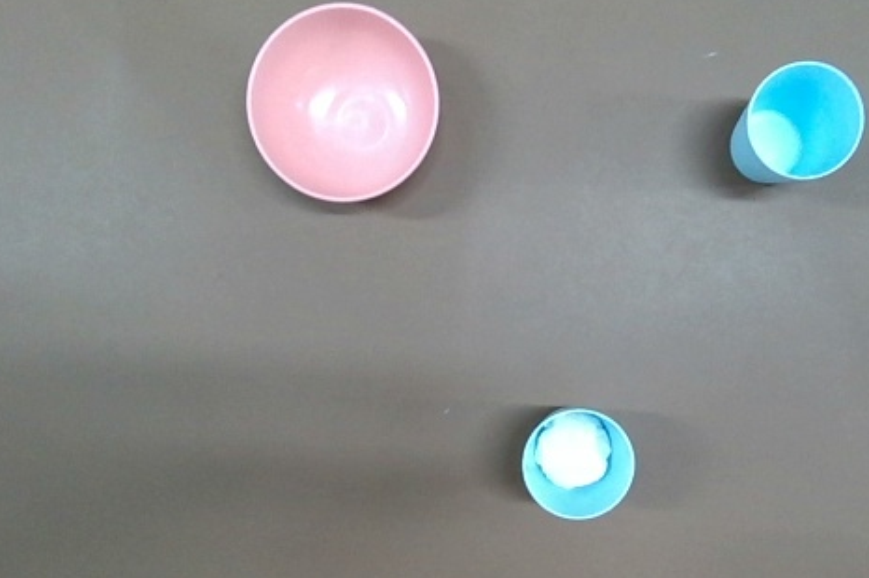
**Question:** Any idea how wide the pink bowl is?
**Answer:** 13.1 cm.

